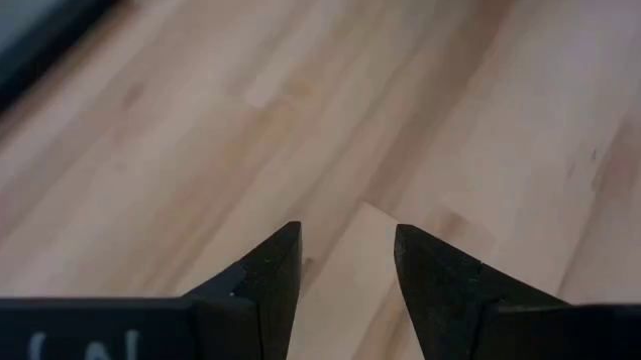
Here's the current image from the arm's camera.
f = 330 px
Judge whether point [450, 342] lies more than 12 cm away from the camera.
Nope.
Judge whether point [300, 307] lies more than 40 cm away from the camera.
Nope.
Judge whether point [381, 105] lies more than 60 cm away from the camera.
Nope.
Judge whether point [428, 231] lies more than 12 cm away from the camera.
Yep.
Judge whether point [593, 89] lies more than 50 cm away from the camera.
Nope.
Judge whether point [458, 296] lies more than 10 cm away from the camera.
Nope.
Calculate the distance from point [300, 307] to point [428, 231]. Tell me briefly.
The distance is about 9.5 cm.
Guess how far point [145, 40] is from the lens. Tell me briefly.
25.7 cm.
